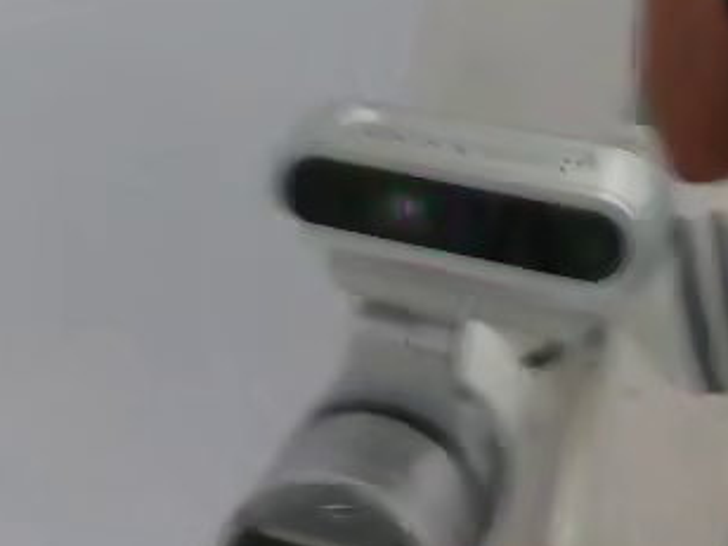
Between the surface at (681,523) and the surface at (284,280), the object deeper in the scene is the surface at (681,523).
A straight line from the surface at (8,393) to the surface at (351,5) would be 26 centimetres long.
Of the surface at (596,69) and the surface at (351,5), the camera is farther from the surface at (596,69).
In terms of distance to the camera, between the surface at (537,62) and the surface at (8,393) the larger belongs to the surface at (537,62).
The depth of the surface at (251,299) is 73 centimetres.
